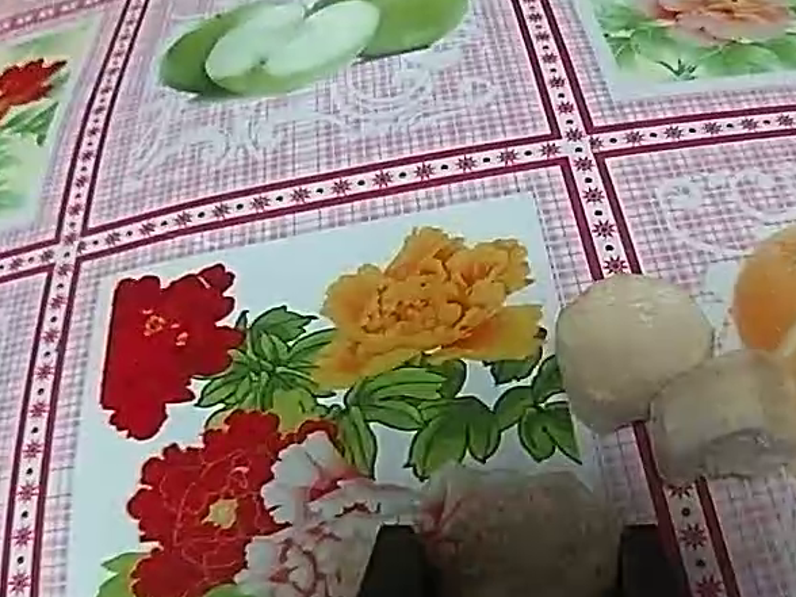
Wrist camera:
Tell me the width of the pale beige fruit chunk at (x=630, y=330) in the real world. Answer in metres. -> 0.026
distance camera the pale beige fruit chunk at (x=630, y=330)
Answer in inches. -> 5.3
